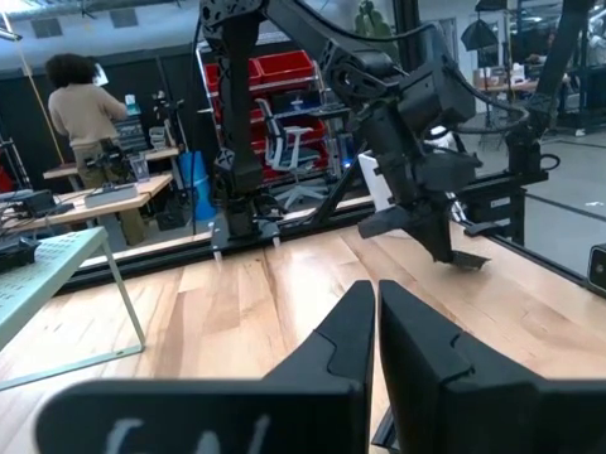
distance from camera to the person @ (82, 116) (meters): 2.93
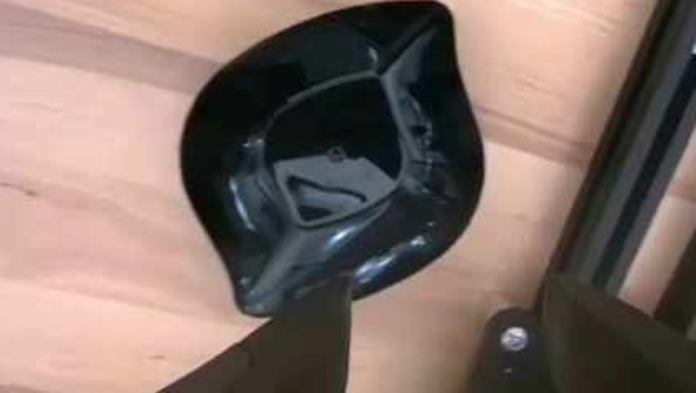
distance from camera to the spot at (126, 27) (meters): 0.17
